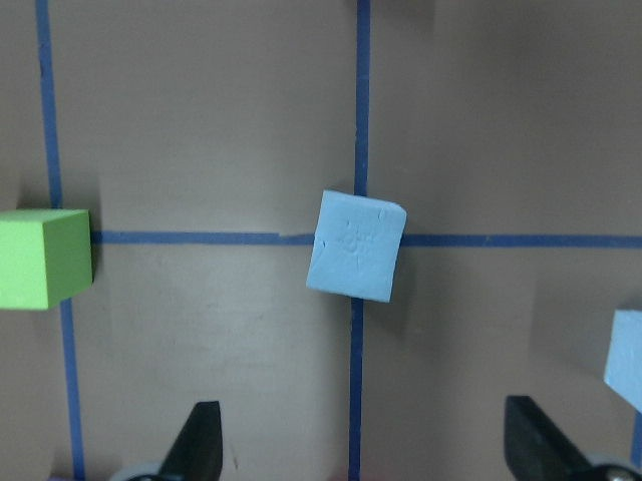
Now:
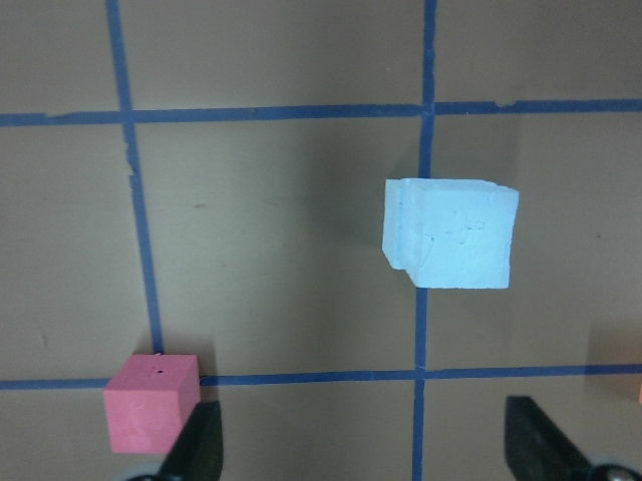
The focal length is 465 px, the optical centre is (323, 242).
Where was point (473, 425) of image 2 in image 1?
out of view
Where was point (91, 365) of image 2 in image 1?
out of view
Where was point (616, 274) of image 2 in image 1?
out of view
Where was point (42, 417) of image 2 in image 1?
out of view
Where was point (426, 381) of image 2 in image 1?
out of view
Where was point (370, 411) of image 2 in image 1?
out of view
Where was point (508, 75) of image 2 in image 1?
out of view
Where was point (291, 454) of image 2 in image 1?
out of view
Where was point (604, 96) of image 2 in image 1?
out of view
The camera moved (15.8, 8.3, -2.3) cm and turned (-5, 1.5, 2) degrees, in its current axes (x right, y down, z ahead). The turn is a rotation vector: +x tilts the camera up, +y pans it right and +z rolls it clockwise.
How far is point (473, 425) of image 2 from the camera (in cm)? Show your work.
Match in image 1: out of view, so can't triangulate
Depth by eye ≈ 46.4 cm
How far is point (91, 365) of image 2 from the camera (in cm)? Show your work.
Match in image 1: out of view, so can't triangulate
Depth by eye ≈ 44.5 cm
